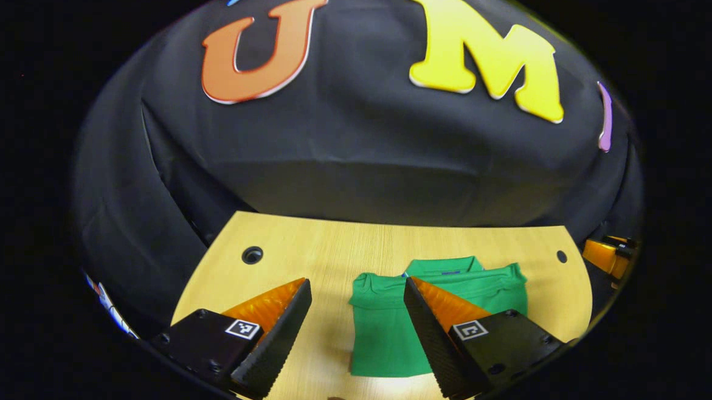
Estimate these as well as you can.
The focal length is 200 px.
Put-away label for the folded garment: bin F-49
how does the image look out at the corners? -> black, cut off by the fisheye lens
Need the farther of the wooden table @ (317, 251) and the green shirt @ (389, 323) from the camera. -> wooden table
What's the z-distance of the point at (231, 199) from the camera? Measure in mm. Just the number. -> 467
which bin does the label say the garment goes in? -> The label says it goes in bin F-49.
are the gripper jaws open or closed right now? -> open
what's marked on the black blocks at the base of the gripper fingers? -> Each one has a small black and white square marker on it.
